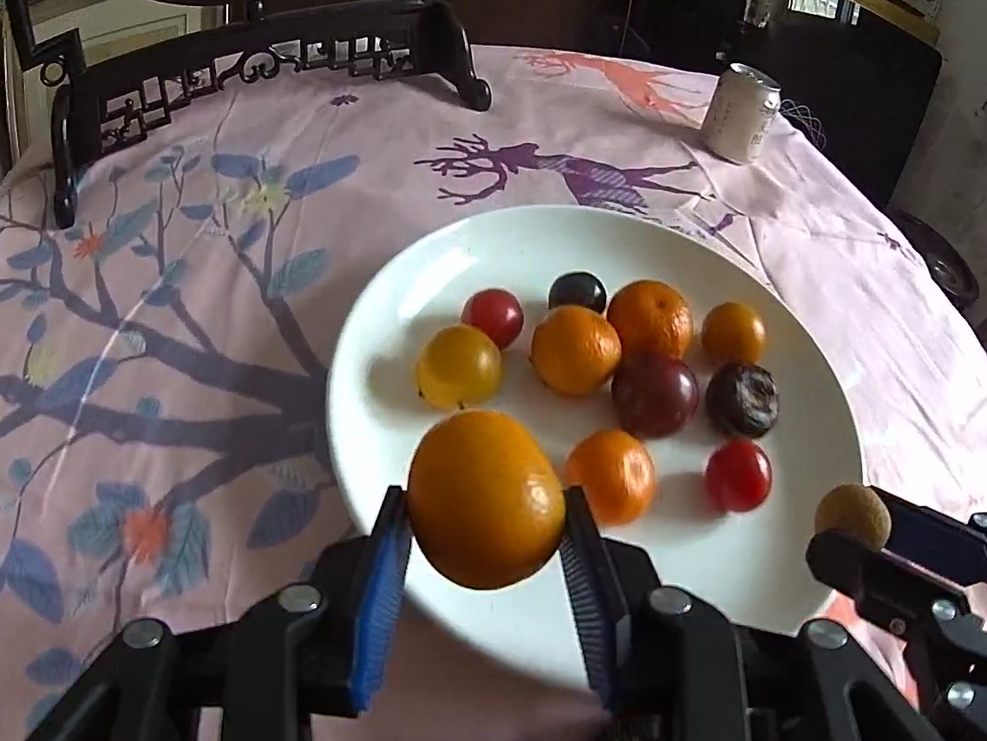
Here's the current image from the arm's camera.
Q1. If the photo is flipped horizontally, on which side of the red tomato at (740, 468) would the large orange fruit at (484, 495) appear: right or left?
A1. right

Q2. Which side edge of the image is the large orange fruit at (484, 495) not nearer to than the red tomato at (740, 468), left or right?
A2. right

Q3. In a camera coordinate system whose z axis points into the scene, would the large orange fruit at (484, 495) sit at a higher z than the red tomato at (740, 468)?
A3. no

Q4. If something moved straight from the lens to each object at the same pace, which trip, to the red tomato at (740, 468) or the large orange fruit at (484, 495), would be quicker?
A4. the large orange fruit

